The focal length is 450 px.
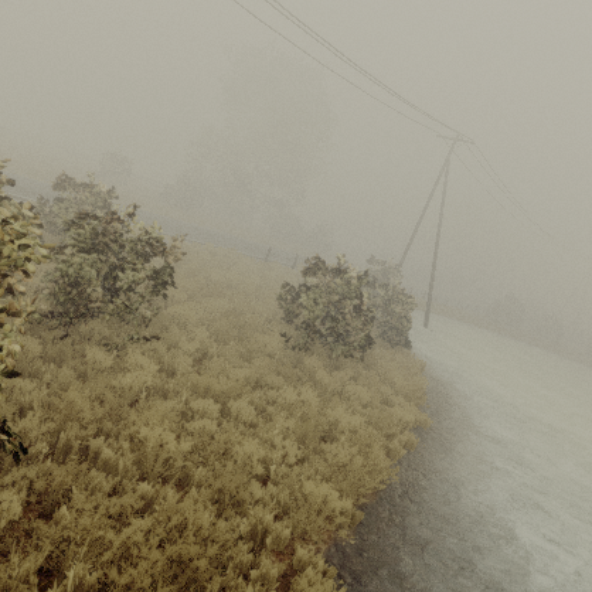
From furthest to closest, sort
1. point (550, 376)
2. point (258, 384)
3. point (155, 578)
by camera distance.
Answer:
point (550, 376), point (258, 384), point (155, 578)

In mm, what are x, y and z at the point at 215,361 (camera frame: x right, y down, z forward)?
(-1621, 1320, 9735)

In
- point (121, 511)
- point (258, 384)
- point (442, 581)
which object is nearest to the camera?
point (121, 511)

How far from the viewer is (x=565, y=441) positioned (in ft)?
50.0

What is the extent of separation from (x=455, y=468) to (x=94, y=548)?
7587mm

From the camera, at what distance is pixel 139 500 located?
205 inches

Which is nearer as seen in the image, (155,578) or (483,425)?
(155,578)

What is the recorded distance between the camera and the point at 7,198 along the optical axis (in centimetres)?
806

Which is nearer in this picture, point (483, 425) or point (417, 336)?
point (483, 425)

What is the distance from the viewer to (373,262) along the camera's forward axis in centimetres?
2752

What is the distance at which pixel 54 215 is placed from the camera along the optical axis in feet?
45.1

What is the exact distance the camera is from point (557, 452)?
13.6m

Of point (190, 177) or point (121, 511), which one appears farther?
point (190, 177)

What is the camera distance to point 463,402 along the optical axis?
48.6 feet

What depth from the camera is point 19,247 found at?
16.0 feet

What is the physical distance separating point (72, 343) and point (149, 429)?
3018mm

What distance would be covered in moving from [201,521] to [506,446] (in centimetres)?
1010

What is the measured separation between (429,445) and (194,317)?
620 cm

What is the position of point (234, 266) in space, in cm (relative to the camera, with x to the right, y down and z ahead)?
(-291, -149, 2217)

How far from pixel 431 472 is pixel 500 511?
1.39 meters
